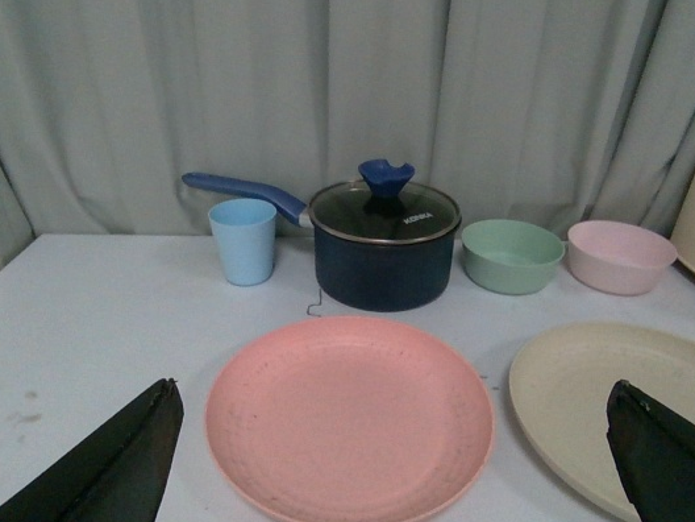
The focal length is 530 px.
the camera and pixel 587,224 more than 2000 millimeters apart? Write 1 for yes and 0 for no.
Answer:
0
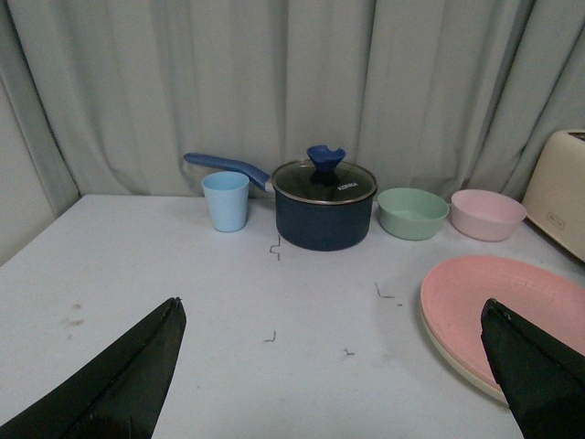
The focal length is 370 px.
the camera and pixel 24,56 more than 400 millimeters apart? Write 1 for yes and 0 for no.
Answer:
1
